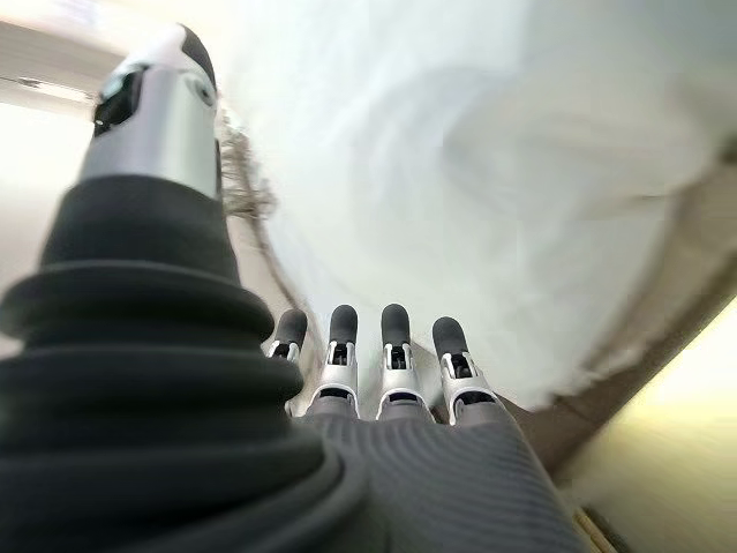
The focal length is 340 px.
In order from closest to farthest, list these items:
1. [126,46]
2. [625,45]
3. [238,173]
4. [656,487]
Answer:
[625,45]
[656,487]
[238,173]
[126,46]

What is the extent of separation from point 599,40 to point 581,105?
1.40 inches

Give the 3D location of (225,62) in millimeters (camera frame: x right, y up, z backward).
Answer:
(-353, 526, -820)

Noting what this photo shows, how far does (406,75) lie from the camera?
0.952ft

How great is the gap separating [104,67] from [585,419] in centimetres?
278.9

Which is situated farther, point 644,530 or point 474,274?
point 644,530

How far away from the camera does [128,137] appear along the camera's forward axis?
0.200 ft

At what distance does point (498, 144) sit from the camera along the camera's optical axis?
0.243m

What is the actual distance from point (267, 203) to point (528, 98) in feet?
2.348

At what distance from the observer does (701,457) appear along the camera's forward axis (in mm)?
464

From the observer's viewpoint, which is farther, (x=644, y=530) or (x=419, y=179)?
(x=644, y=530)

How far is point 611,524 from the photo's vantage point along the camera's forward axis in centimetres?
53.4

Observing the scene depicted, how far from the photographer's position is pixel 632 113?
225 millimetres

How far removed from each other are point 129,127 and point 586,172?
26.1 centimetres

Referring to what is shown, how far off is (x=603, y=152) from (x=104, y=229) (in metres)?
0.276

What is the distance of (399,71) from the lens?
297 millimetres

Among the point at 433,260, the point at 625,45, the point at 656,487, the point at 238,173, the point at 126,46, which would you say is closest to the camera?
the point at 625,45

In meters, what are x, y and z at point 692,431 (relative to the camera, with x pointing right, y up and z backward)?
(0.427, -0.204, -0.475)

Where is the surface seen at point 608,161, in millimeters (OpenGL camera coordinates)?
(155, 75, -236)

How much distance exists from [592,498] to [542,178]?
0.572 m

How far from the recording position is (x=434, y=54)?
270 mm

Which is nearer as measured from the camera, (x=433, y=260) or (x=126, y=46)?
(x=433, y=260)

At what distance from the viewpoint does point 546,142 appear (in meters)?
0.236
